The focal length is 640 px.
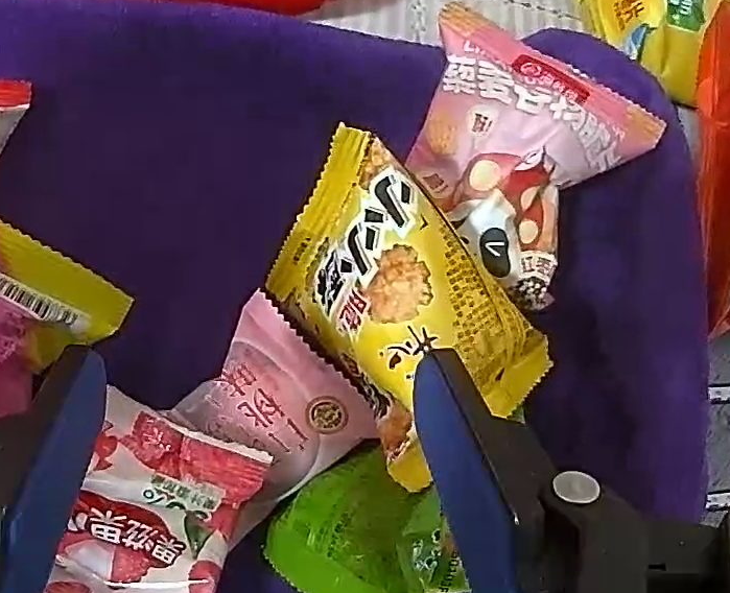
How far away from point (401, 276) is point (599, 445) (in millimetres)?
90

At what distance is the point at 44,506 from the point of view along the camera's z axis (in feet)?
0.259

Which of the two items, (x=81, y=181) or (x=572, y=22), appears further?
(x=572, y=22)

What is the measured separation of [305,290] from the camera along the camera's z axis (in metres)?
0.181

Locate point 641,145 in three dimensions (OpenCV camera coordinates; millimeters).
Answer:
(90, -45, 189)

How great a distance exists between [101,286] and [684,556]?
0.158m

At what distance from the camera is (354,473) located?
0.166m

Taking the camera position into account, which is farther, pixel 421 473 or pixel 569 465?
pixel 569 465

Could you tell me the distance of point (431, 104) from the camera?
19.8 cm

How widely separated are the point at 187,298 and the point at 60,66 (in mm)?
102

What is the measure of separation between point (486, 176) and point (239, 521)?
0.121 metres

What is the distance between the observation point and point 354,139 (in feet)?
0.526

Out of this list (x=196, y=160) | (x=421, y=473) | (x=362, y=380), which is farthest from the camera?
(x=196, y=160)

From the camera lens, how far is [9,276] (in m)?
0.158

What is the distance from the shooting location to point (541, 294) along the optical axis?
19.4 centimetres

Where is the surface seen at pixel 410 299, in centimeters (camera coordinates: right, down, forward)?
(1.1, 0.1, 15.1)

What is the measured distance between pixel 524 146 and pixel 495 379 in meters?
0.065

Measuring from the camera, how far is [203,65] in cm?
20.9

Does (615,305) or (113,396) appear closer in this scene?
(113,396)

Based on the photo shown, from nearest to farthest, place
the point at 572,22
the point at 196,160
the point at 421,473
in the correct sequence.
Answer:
the point at 421,473
the point at 196,160
the point at 572,22

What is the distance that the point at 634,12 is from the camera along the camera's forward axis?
218mm

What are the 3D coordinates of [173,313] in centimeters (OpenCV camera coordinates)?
(-6.1, 0.6, 20.2)

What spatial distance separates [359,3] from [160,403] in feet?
0.606
